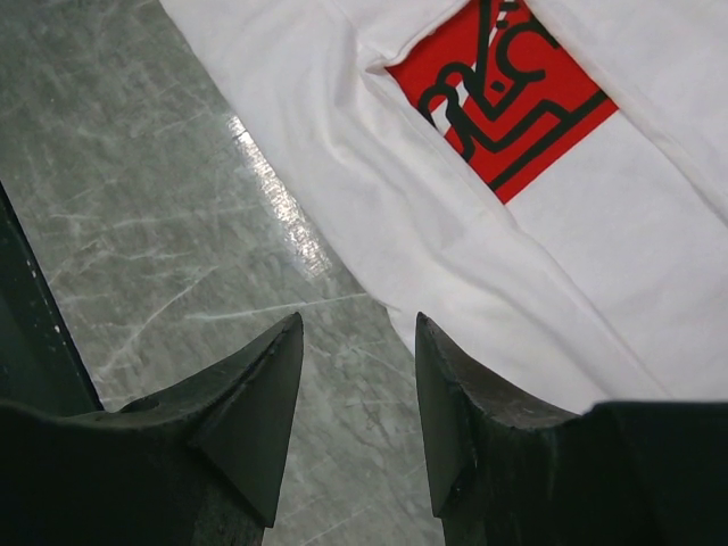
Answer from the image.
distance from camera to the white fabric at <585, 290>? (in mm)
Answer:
279
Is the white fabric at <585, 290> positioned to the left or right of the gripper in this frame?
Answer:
right
